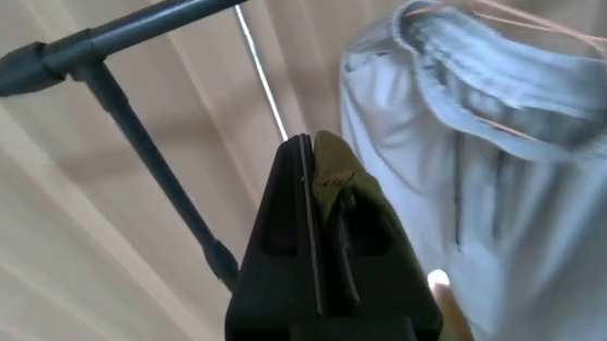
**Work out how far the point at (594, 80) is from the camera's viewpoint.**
The camera is separated from the point at (594, 80) by 29.0 centimetres.

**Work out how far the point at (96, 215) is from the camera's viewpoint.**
The camera is separated from the point at (96, 215) by 70.3 centimetres.

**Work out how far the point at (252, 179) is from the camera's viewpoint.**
The camera is separated from the point at (252, 179) by 77.5 centimetres.

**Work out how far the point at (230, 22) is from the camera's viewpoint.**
The camera is separated from the point at (230, 22) by 52.1 centimetres.

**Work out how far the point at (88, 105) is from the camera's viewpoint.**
The camera is separated from the point at (88, 105) by 56.4 centimetres.

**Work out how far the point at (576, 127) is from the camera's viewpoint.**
The camera is separated from the point at (576, 127) by 30.2 centimetres.

